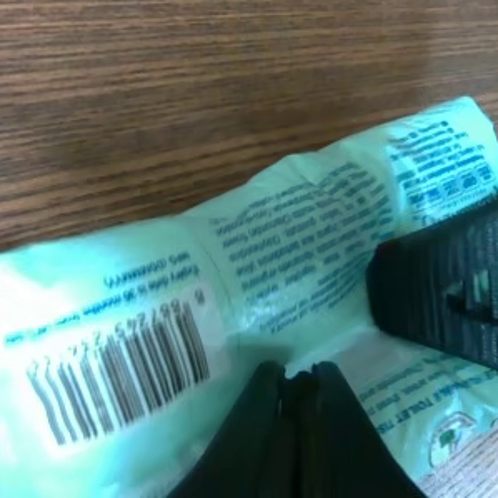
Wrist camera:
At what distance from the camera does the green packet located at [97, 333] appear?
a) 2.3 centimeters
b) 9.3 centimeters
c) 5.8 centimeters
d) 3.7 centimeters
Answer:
b)
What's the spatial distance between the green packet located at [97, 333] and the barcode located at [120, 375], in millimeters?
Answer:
8 millimeters
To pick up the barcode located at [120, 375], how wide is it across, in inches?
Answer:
0.6 inches
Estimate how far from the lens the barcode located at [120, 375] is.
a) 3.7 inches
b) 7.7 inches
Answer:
a)
